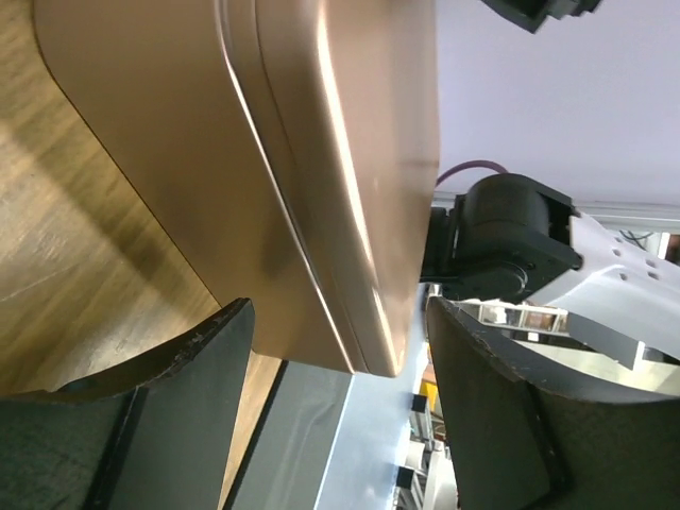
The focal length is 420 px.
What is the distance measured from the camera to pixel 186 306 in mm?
163

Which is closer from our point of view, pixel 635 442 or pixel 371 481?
pixel 635 442

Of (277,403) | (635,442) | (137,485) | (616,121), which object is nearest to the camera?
(635,442)

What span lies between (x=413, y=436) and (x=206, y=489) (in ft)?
2.398

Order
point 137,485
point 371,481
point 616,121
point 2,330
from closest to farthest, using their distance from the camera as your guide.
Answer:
point 137,485
point 2,330
point 371,481
point 616,121

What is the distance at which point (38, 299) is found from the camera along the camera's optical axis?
0.109 m

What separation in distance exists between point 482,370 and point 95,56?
0.384 ft

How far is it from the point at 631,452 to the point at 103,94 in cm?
12.9

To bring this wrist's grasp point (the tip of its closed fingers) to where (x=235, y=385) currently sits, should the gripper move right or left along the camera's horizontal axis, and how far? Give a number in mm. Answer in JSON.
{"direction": "left", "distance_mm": 32}

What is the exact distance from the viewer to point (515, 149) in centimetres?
61.7

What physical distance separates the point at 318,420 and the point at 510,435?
0.795 feet

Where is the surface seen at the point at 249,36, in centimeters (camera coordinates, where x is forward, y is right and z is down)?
(8.4, -1.9, -4.5)

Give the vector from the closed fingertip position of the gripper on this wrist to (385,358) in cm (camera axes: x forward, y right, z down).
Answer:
(2.3, 1.9, 2.4)

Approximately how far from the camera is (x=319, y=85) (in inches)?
3.51

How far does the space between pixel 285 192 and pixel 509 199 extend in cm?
22.3

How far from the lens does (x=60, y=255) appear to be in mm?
113

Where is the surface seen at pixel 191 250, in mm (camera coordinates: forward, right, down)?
(153, -56, -3)

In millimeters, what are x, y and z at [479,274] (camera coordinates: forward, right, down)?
(284, 93, 11)

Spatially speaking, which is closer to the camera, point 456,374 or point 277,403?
point 456,374

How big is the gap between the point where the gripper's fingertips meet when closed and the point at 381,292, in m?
0.017

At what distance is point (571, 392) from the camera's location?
0.224ft

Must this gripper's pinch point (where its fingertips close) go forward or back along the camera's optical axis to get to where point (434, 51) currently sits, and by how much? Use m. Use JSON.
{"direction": "forward", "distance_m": 0.100}

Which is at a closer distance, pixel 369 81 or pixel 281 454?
pixel 369 81

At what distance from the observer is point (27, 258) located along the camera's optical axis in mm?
105

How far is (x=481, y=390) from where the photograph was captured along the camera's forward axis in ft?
0.305

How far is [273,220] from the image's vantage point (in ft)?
0.412

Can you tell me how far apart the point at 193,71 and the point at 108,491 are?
3.31 inches
